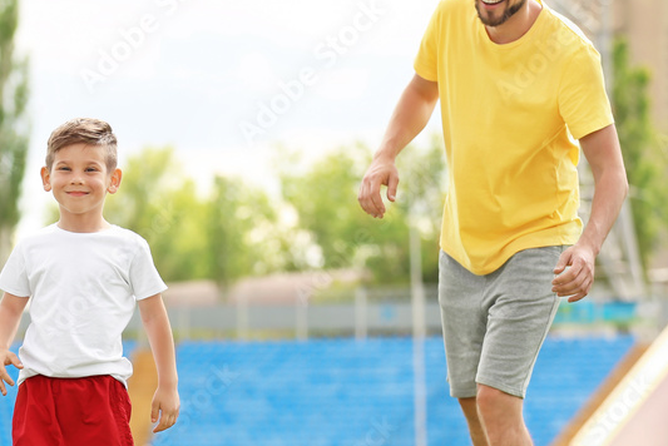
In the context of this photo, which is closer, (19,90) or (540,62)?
(540,62)

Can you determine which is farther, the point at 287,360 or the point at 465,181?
the point at 287,360

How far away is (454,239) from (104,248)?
4.58 feet

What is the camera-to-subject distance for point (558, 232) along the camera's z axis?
4983 millimetres

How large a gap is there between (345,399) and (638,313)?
7181mm

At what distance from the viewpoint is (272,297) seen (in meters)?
61.1

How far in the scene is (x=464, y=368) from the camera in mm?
5120

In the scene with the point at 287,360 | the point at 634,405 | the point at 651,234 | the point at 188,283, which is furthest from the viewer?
the point at 188,283

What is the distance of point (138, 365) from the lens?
35.0 m

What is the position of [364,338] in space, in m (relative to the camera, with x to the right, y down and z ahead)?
(0.76, 2.95, 34.87)

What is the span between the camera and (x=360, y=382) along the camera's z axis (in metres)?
32.8

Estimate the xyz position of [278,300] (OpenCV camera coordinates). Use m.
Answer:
(-2.36, 3.30, 58.51)

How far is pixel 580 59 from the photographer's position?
4.84m

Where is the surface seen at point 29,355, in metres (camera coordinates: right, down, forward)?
(-0.97, 0.42, 4.28)

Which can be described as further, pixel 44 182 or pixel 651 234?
pixel 651 234

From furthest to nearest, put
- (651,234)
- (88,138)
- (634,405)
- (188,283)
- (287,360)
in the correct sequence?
1. (188,283)
2. (651,234)
3. (287,360)
4. (634,405)
5. (88,138)

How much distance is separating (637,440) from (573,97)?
24.9m

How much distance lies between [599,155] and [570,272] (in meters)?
0.57

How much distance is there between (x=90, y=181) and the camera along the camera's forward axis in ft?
14.3

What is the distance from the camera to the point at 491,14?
484 centimetres

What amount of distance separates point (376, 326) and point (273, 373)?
3065 mm

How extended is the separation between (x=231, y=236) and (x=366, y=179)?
5994 centimetres

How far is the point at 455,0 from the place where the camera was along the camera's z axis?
5.18 metres
